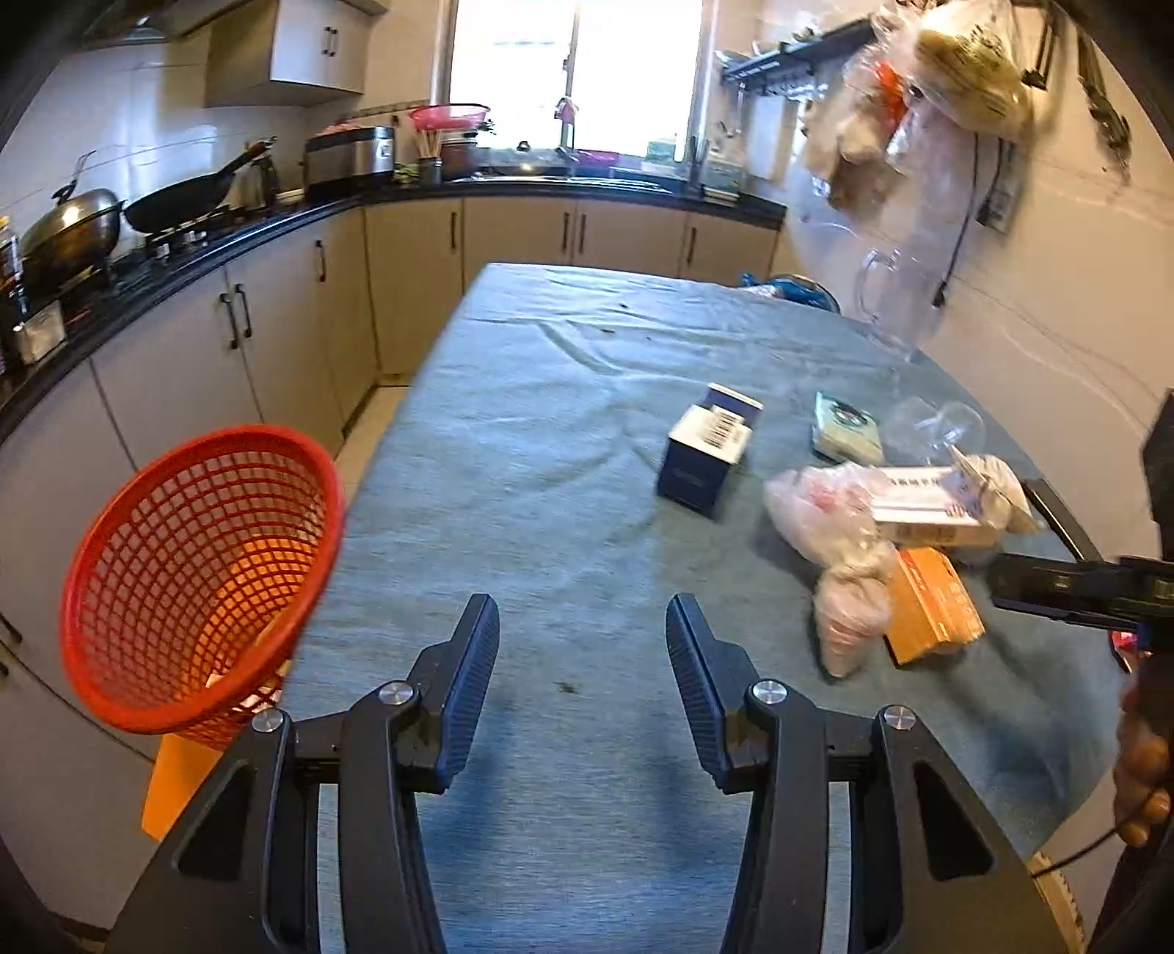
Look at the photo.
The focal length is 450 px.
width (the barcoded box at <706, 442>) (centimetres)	3.6
